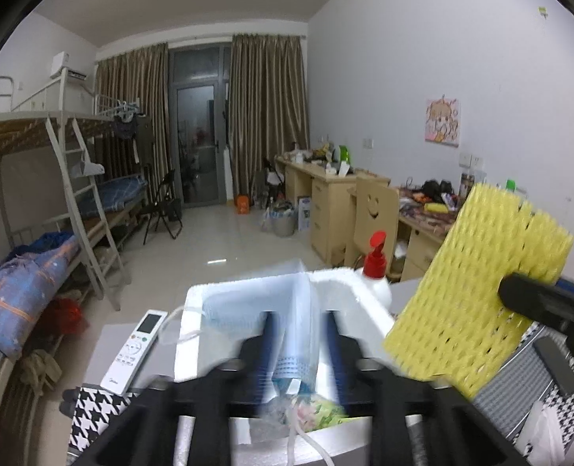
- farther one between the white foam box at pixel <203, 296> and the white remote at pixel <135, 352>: The white remote.
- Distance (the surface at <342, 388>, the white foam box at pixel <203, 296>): 0.169 m.
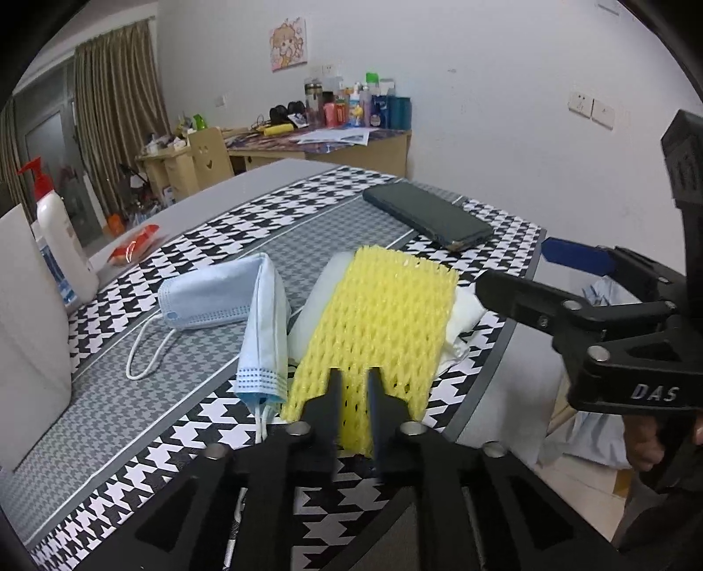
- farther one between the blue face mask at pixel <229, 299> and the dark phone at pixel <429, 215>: The dark phone.
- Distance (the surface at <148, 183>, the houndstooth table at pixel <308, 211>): 2.837 m.
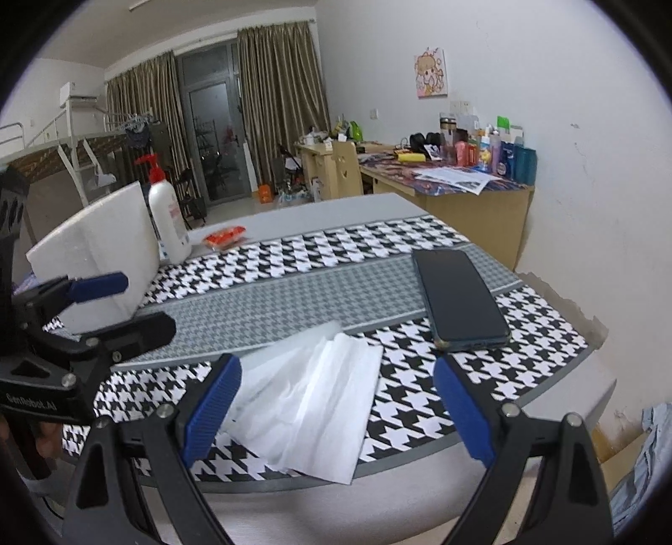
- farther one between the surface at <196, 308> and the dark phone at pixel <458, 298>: The surface at <196, 308>.
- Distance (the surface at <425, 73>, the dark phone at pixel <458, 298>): 1.476 m.
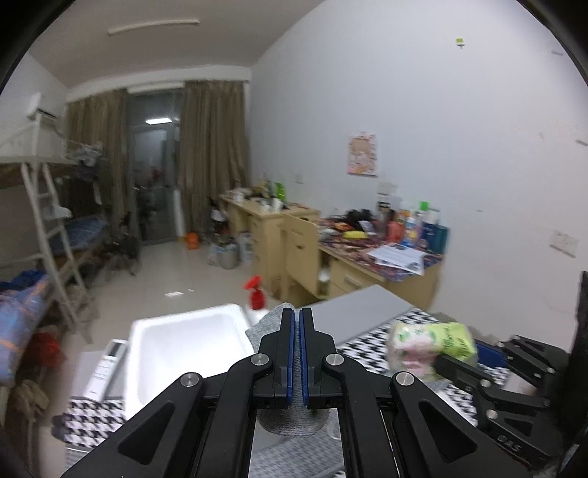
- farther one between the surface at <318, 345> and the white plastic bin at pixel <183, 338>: The white plastic bin at pixel <183, 338>.
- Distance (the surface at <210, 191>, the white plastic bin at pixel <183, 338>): 3.419 m.
